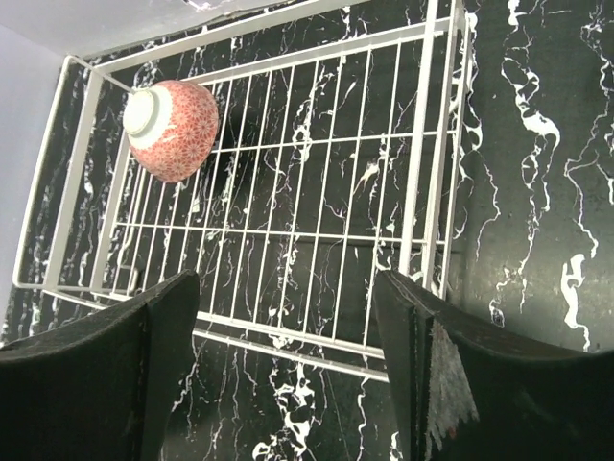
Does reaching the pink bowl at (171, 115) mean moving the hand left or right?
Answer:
Left.
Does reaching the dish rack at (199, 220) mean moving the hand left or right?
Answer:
Left.
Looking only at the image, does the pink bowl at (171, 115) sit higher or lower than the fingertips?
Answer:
Higher.
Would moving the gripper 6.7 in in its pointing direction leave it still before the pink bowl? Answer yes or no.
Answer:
yes
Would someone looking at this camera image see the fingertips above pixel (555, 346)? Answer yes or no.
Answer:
Yes.
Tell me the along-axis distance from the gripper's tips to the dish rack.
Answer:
Approximately 8.9 in.
